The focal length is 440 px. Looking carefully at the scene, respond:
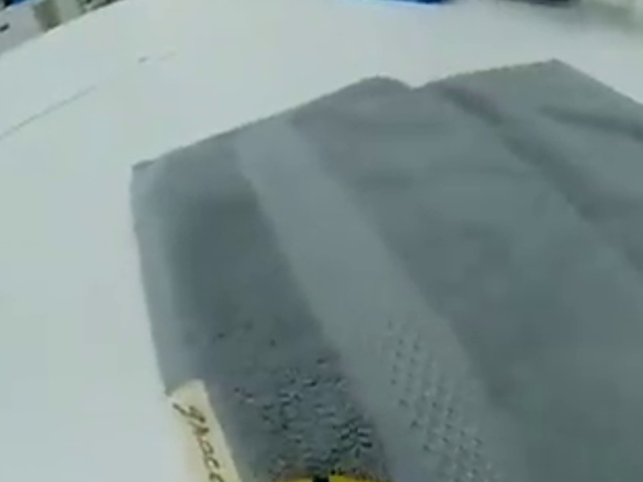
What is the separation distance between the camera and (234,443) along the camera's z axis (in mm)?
124

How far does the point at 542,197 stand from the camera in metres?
0.196

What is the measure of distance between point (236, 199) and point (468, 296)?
119 mm

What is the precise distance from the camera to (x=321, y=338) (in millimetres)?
148

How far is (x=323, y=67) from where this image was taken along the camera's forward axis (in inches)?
13.13

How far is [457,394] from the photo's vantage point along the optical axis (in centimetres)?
12.2

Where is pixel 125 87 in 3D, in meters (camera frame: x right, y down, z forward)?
(-0.180, -0.147, 0.364)

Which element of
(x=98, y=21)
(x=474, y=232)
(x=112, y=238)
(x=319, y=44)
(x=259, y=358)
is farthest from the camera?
(x=98, y=21)

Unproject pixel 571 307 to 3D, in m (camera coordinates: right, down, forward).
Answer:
(0.095, 0.022, 0.146)

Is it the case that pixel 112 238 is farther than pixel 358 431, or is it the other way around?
pixel 112 238

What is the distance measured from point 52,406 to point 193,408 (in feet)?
0.214

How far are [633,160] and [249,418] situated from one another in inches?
10.19

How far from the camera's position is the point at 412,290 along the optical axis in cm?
16.0

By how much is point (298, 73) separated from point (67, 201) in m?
0.196

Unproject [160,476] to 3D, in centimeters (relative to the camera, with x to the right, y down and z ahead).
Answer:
(-5.3, 7.6, 12.3)

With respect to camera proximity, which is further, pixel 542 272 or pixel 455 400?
pixel 542 272

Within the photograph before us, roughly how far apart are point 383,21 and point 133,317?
0.389 metres

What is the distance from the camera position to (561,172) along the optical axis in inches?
8.29

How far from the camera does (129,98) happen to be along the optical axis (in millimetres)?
342

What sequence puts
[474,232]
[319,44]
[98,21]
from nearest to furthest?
[474,232], [319,44], [98,21]

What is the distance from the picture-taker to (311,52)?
362mm

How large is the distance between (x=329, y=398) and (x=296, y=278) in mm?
55

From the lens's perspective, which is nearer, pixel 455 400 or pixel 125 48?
pixel 455 400
